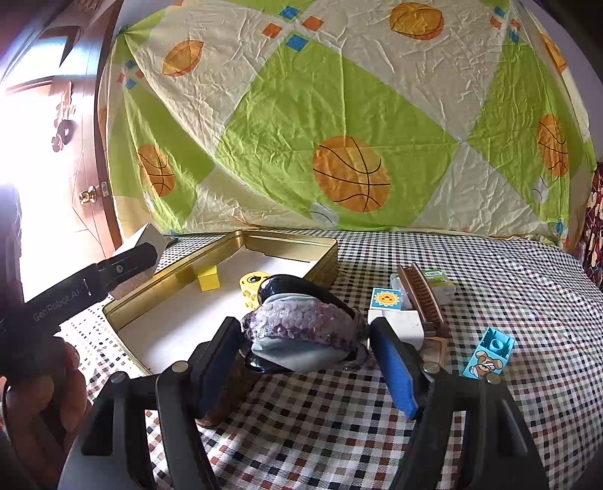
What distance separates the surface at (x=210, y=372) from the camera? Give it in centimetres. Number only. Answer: 7.3
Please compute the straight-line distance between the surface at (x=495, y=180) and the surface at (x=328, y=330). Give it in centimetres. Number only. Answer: 51.2
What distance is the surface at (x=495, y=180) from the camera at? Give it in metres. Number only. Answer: 0.346
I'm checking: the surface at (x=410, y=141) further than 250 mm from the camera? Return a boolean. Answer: True
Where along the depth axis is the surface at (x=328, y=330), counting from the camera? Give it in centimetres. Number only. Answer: 8.9
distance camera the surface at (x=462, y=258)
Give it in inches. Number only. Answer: 13.6
